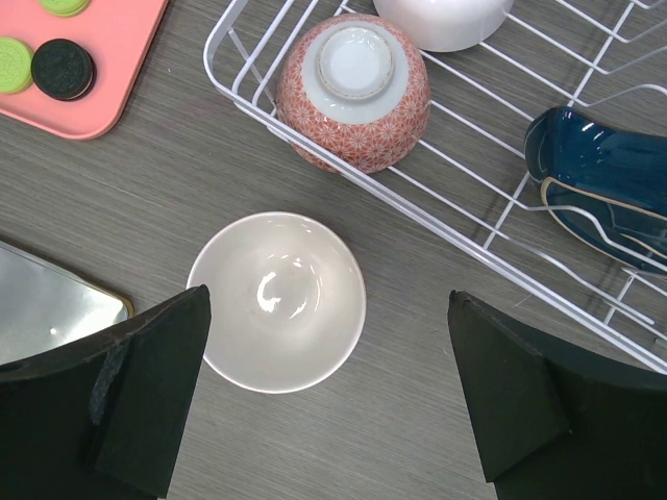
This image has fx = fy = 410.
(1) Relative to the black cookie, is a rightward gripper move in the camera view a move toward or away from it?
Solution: Away from.
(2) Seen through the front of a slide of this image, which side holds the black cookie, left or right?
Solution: Left.
